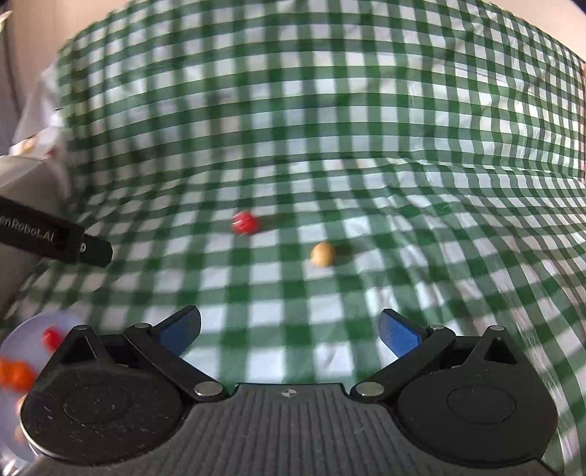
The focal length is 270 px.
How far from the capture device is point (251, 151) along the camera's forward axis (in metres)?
0.501

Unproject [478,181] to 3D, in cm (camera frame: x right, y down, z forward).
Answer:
(38.1, -13.1, 45.2)

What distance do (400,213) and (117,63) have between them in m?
0.614

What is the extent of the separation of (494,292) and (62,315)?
50.5cm

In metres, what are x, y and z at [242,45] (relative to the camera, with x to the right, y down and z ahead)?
(-0.091, -0.369, 0.400)

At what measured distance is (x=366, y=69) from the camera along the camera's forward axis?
427 millimetres

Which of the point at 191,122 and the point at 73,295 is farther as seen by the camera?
the point at 191,122

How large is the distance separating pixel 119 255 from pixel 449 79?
27.04 inches

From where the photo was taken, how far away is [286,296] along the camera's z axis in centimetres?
28.1

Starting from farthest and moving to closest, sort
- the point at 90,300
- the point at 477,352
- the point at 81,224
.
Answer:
the point at 81,224 → the point at 90,300 → the point at 477,352

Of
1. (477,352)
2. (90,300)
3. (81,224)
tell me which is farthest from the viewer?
(81,224)

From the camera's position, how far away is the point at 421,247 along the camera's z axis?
0.321 meters

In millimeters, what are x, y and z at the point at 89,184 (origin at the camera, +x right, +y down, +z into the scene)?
(-444, -134, 469)

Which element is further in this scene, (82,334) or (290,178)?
(290,178)

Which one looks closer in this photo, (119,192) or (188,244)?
(188,244)

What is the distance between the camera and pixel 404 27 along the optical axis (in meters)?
0.377

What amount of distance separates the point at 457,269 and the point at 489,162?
1.259 ft

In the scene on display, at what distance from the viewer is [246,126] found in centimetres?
47.9

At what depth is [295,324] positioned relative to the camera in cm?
25.4

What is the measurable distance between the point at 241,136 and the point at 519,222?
532mm

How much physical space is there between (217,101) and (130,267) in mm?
336

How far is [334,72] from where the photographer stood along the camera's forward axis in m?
0.433

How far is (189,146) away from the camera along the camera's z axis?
487 millimetres
